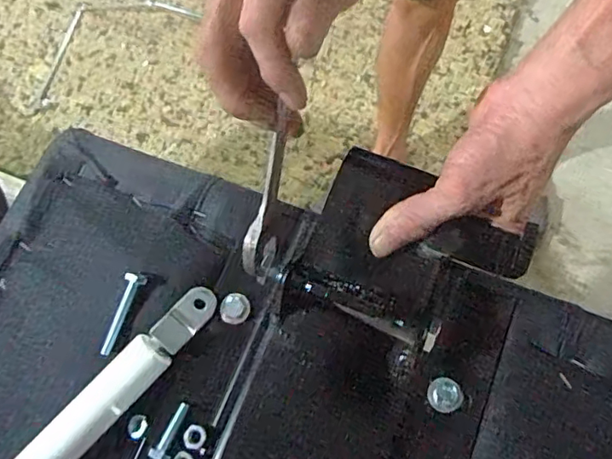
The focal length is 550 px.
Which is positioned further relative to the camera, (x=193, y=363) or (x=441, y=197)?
(x=193, y=363)

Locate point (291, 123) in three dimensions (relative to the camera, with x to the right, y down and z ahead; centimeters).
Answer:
(-0.8, -6.0, 30.7)

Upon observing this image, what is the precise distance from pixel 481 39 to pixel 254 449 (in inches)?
39.75

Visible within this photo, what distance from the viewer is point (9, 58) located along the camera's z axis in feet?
4.023

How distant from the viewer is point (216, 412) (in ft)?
1.101

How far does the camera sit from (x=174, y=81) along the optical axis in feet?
3.789

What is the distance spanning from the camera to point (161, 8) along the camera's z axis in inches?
47.77

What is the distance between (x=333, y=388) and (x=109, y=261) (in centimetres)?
17.3

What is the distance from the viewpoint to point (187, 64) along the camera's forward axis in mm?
1162

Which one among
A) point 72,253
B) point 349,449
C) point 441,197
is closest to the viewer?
point 441,197

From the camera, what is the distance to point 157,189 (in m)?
0.386

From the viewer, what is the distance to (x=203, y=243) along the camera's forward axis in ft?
1.212

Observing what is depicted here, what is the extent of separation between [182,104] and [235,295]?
0.864m

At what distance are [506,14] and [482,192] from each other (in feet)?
3.260

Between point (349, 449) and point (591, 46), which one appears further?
point (349, 449)

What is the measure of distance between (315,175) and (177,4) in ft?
1.693

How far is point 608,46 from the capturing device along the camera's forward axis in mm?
254

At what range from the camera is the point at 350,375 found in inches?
12.94

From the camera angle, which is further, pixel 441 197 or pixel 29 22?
pixel 29 22

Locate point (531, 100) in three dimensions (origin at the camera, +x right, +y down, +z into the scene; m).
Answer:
(0.115, -0.066, 0.267)

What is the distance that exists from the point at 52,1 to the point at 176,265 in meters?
1.155

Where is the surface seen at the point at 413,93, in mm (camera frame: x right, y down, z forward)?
(170, -215, 836)

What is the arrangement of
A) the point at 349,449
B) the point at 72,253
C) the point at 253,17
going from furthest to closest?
the point at 72,253 → the point at 349,449 → the point at 253,17
